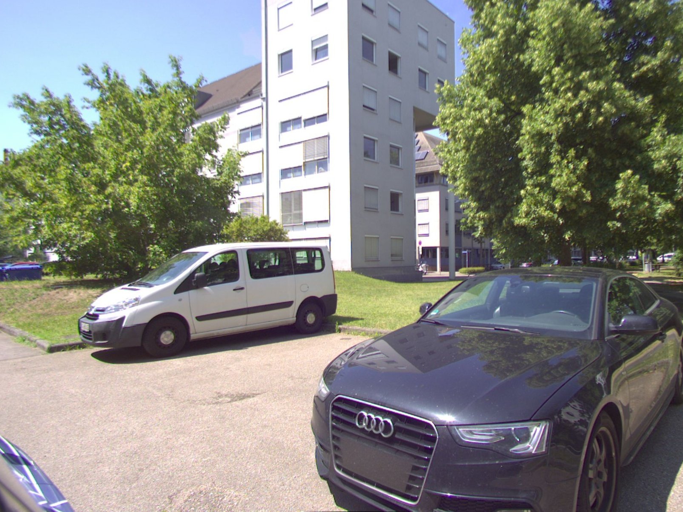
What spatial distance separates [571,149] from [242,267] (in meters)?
8.24

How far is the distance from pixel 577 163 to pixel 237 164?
41.2 feet

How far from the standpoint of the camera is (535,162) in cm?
1073

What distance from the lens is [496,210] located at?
11.8 m

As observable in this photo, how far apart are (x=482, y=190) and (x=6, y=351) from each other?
36.9 feet

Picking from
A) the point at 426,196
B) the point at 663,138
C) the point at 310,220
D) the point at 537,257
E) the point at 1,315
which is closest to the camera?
the point at 663,138

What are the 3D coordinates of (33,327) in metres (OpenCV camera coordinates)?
(-7.10, 1.61, 10.21)

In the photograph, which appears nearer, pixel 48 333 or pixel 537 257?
pixel 48 333

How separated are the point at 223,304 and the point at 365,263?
1886 centimetres

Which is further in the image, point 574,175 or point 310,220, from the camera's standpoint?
point 310,220

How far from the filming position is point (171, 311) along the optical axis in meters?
7.08

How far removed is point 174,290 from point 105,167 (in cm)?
1243

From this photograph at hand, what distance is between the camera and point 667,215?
30.1 ft

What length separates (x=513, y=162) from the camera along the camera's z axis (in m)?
11.7

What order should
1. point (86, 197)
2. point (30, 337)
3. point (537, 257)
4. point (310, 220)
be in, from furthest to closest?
point (310, 220) → point (86, 197) → point (537, 257) → point (30, 337)

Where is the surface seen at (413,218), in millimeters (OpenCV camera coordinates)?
(5121, -2609, 29944)

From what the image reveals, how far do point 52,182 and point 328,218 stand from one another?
46.6ft

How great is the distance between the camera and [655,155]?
9272 millimetres

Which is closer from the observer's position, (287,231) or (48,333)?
(48,333)

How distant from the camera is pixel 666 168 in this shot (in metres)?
8.99

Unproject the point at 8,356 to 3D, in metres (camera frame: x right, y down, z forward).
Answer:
(-5.63, 1.65, 7.51)

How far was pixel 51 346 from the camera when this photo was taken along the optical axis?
25.6 ft

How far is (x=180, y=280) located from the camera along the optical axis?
7.29m
